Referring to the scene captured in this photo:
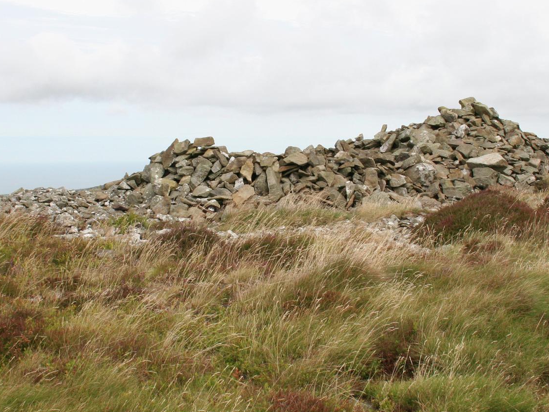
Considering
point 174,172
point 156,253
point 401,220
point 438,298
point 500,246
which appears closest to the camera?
point 438,298

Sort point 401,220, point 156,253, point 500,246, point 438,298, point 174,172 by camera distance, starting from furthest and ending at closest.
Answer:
1. point 174,172
2. point 401,220
3. point 500,246
4. point 156,253
5. point 438,298

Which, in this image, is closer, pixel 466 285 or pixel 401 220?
pixel 466 285

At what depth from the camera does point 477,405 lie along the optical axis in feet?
15.1

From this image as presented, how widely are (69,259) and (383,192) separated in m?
12.3

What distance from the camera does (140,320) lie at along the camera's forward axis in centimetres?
574

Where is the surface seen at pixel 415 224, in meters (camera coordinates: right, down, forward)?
(3.63, 0.47, 14.33)

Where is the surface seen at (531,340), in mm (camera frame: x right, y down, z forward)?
(2872, 1502, 6191)

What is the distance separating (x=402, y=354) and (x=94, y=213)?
12.7 metres

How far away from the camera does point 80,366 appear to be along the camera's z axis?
4567 mm

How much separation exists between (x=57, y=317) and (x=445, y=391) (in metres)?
3.75

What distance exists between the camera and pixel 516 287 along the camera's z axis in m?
7.47

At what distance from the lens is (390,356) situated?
18.7ft

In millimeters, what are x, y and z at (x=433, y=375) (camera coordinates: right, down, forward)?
(1472, 1567, 5128)

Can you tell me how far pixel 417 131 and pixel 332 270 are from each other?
17287 millimetres

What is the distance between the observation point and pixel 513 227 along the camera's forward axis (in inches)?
455

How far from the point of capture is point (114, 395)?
427cm

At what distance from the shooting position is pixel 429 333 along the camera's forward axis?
596 cm

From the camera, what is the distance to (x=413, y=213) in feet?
52.2

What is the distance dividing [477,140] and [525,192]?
7247 mm

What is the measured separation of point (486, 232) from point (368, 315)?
6.23 metres
